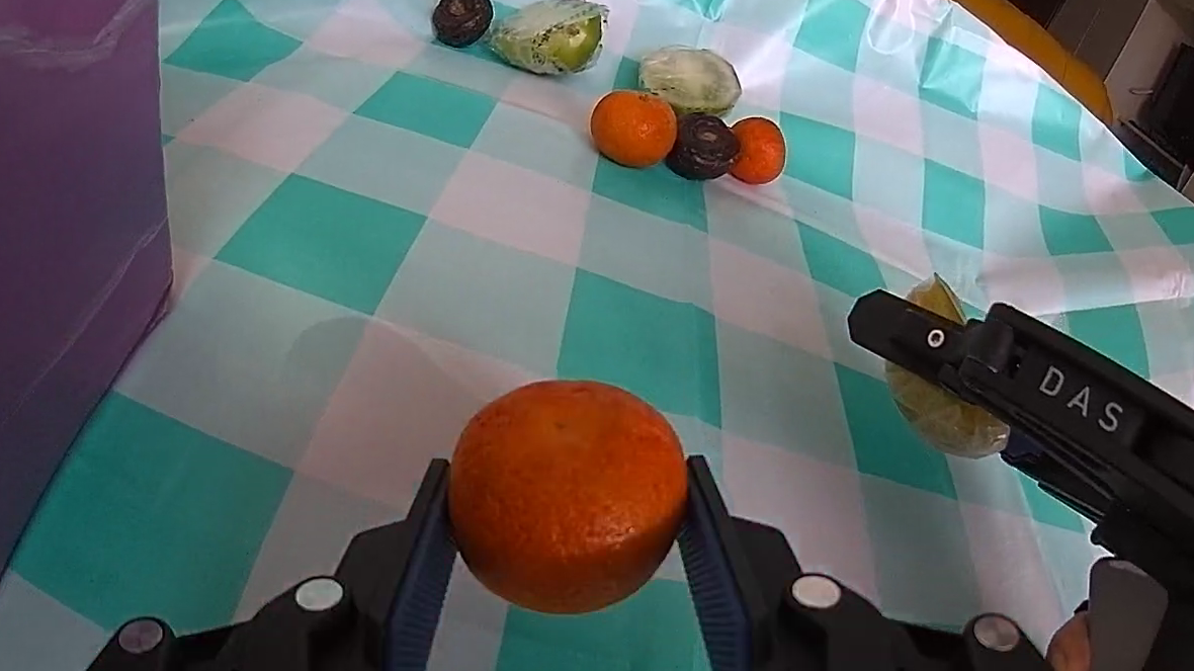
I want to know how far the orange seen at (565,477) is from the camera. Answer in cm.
9.8 cm
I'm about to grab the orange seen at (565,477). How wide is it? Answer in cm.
4.0 cm
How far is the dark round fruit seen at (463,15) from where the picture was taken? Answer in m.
0.336 m
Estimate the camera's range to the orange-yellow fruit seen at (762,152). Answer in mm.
319 mm
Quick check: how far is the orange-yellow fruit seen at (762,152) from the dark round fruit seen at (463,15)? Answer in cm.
19.1 cm
